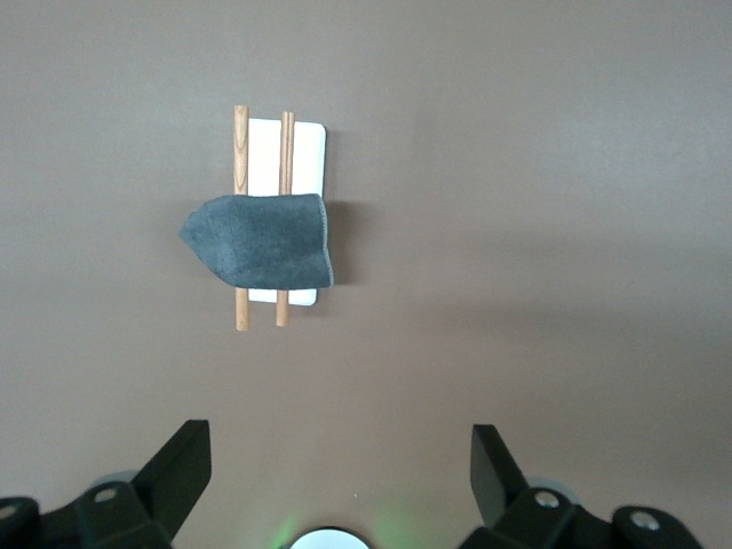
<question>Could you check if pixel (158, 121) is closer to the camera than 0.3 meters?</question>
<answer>No</answer>
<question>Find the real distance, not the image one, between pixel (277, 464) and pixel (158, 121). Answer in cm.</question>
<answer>52.0 centimeters</answer>
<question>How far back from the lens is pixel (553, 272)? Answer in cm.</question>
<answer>59.1 centimeters</answer>
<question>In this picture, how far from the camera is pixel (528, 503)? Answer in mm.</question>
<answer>104 millimeters</answer>
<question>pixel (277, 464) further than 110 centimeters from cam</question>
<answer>No</answer>
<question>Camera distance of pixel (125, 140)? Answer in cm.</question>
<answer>58.2 centimeters</answer>
